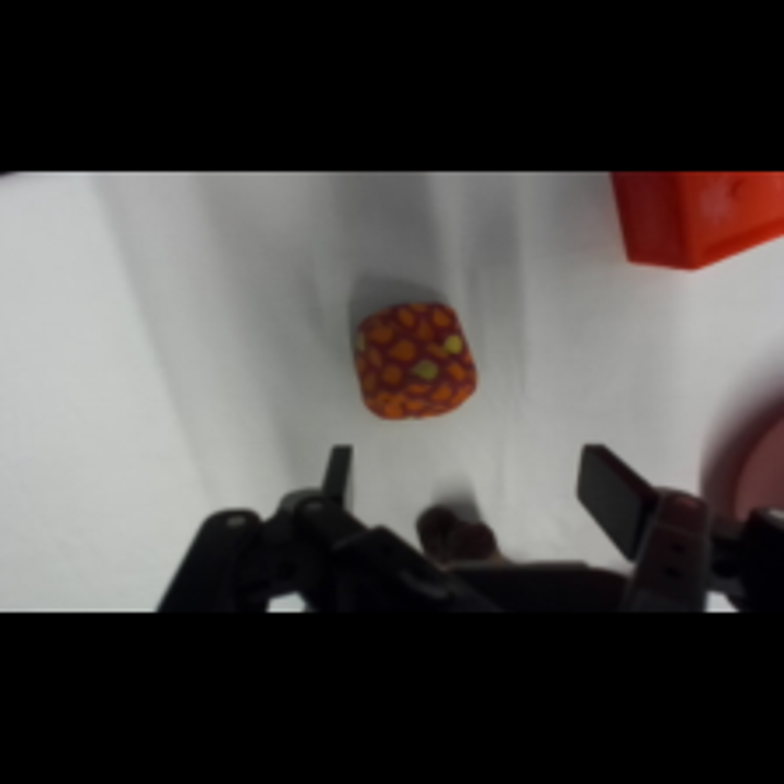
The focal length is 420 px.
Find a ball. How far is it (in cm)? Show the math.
Pixel: (414, 362)
Edge pixels: (359, 369), (469, 351)
Size in pixels = sqrt((469 - 359)**2 + (369 - 351)**2) = 111 px
Real size ~ 5.9 cm
Distance from the camera = focal length * real size / size in pixels = 420 * 5.9 / 111 = 22.3 cm
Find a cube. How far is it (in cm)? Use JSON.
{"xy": [701, 215], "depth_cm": 18.9}
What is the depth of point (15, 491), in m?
0.273
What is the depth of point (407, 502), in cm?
28.9
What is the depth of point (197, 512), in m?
0.284
